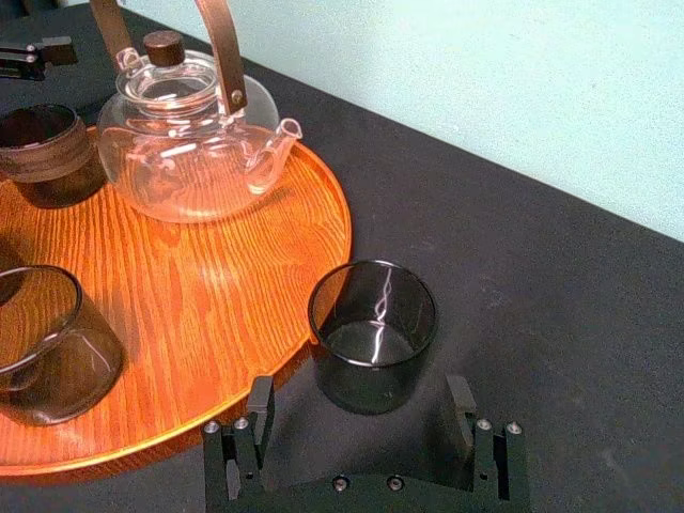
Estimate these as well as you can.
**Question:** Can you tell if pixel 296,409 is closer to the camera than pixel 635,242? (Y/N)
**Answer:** Y

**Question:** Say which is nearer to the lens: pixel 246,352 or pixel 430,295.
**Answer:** pixel 430,295

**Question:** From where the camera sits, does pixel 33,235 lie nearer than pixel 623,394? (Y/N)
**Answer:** N

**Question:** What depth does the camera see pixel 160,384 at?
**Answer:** 0.242 m

